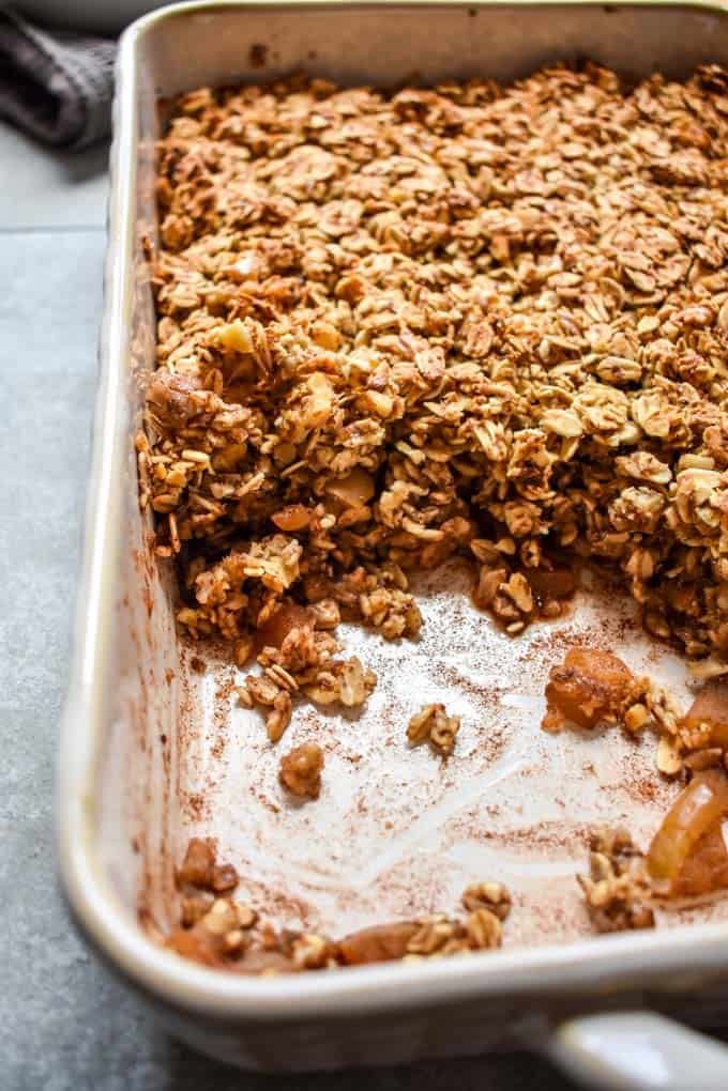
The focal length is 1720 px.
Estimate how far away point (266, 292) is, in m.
0.464
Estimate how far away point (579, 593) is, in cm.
47.2
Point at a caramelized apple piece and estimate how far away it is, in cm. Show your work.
Position in the image: (586, 690)
Edge pixels: (542, 721), (624, 664)
Size in pixels = sqrt((624 - 542)^2 + (721 - 664)^2) = 100 px
Real size ≈ 2.6 cm
Distance = focal length * real size / size in pixels = 1720 * 2.6 / 100 = 44.7 cm
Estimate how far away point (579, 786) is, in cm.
43.2
